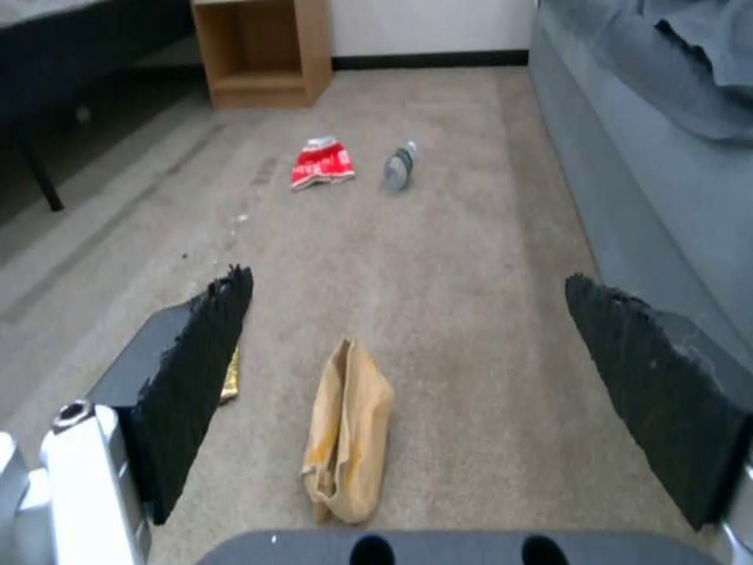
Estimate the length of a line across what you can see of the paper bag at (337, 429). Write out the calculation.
Actual span ≈ 9.1 cm
Opposite edges: (311, 426), (386, 437)
Span in pixels = √((386 - 311)² + (437 - 426)²) = 76 px
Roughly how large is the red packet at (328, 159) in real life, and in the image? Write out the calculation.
Actual span ≈ 14.7 cm
Opposite edges: (293, 167), (348, 155)
Span in pixels = √((348 - 293)² + (167 - 155)²) = 56 px
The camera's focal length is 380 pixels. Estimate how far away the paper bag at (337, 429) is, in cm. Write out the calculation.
Depth = focal length · actual span / span in pixels = 380 · 9.1 / 76 = 45.5 cm
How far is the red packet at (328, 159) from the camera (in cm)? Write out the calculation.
Depth = focal length · actual span / span in pixels = 380 · 14.7 / 56 = 99.8 cm
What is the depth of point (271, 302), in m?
0.695
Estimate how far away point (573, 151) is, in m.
0.846
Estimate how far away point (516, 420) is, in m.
0.503
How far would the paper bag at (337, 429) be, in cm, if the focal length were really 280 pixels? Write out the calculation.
Depth = focal length · actual span / span in pixels = 280 · 9.1 / 76 = 33.5 cm
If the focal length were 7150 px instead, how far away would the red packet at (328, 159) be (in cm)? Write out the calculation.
Depth = focal length · actual span / span in pixels = 7150 · 14.7 / 56 = 1876.9 cm
